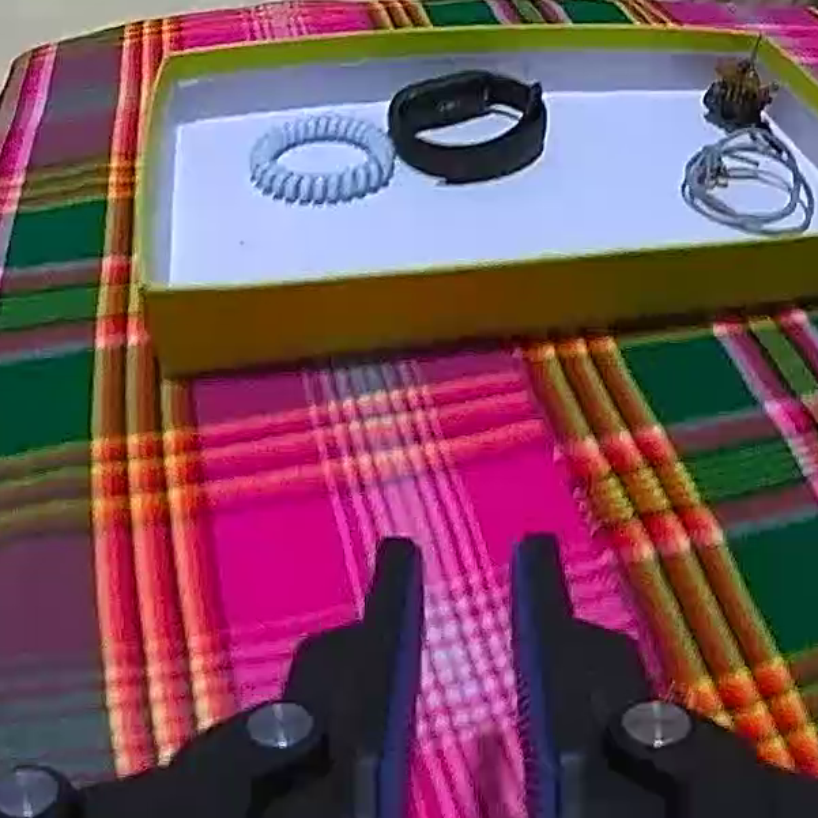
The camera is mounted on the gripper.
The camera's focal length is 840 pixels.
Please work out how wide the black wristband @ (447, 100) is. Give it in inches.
It's about 2.4 in across.
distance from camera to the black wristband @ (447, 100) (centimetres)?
The black wristband @ (447, 100) sits about 33.3 cm away.
